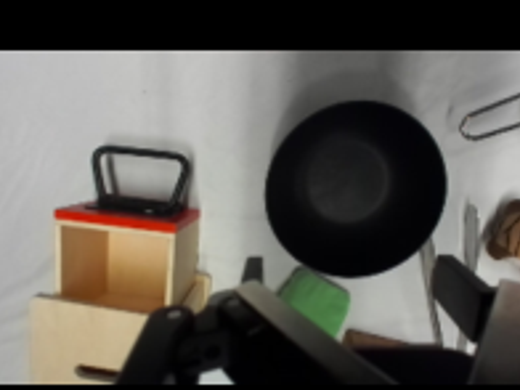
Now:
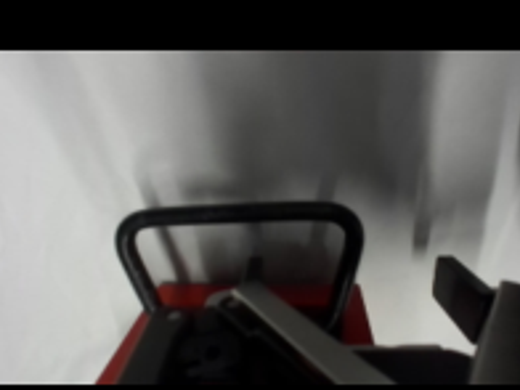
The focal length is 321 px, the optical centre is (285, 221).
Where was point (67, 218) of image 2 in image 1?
[73, 175]
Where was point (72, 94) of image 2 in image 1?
[94, 124]
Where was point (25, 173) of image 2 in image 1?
[61, 151]
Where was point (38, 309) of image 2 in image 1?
[39, 220]
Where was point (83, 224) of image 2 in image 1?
[79, 179]
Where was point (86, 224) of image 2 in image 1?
[80, 179]
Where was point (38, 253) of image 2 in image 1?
[52, 189]
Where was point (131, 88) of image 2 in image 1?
[118, 127]
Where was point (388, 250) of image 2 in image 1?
[217, 219]
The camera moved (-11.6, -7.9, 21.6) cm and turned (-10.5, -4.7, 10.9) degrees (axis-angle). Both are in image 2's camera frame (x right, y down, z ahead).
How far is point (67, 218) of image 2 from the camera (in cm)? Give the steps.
Match in image 1: (73, 175)
Lens distortion: small
Without the rotation = (73, 175) rotated by (10.5, 4.7, -10.9) degrees = (93, 156)
Disparity in y = 156 - 218 = -62 px
Pixels from centre = 156 - 221 = -65 px
Depth = (focal length * move down - pixels from centre * move ahead) / disparity = (321 * (-7.9) - (-65) * 21.6) / (-62) = (-2535.9 - (-1404)) / (-62) = -1131.9 / (-62) = 18.3 cm
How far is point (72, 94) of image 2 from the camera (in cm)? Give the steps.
Match in image 1: (94, 124)
Lens distortion: small
Without the rotation = (94, 124) rotated by (10.5, 4.7, -10.9) degrees = (97, 100)
Disparity in x = 97 - 72 = 25 px
Pixels from centre = 97 - 285 = -188 px
Depth = (focal length * move right - pixels from centre * move ahead) / disparity = (321 * (-11.6) - (-188) * 21.6) / 25 = (-3723.6 - (-4060.8)) / 25 = 337.2 / 25 = 13.5 cm
